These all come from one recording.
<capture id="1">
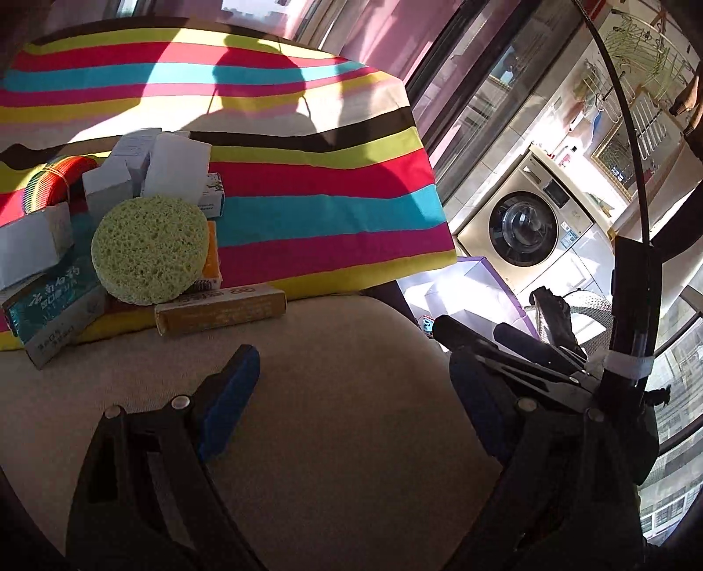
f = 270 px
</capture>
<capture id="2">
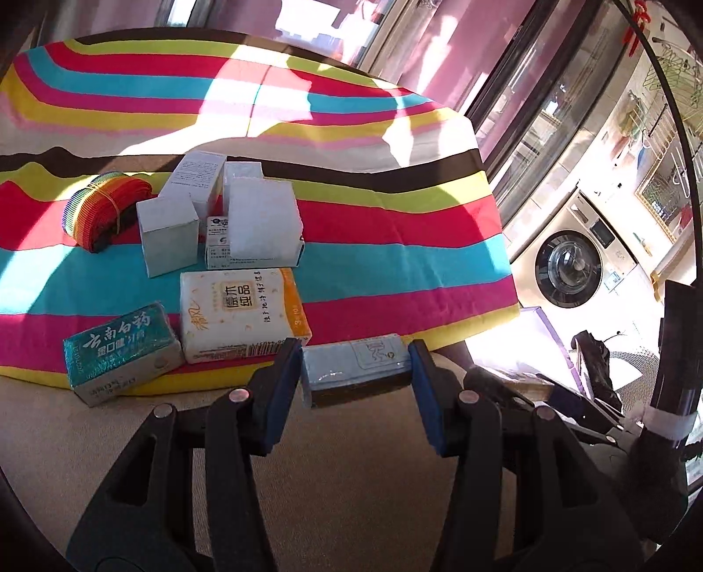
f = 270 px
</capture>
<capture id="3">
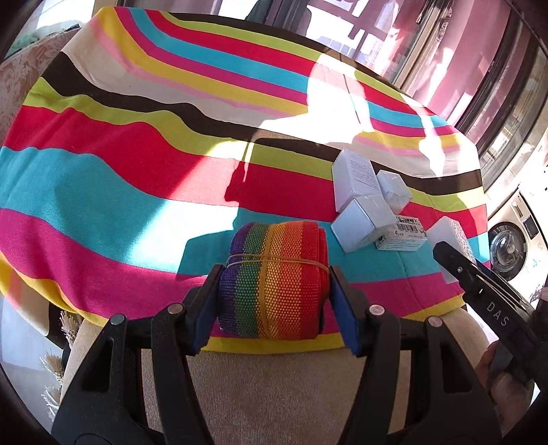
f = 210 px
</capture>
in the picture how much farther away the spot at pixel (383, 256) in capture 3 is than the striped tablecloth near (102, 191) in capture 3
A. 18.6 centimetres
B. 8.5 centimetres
B
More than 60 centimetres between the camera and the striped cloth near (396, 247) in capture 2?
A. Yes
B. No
B
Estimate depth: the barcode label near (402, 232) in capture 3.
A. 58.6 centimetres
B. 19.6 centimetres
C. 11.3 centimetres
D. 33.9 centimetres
B
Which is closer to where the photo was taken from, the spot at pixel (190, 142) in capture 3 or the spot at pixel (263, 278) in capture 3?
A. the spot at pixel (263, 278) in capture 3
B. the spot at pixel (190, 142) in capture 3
A
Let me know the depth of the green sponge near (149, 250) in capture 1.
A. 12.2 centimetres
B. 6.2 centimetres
A
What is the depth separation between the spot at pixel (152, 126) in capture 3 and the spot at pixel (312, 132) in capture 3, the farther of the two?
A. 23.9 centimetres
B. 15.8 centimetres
B
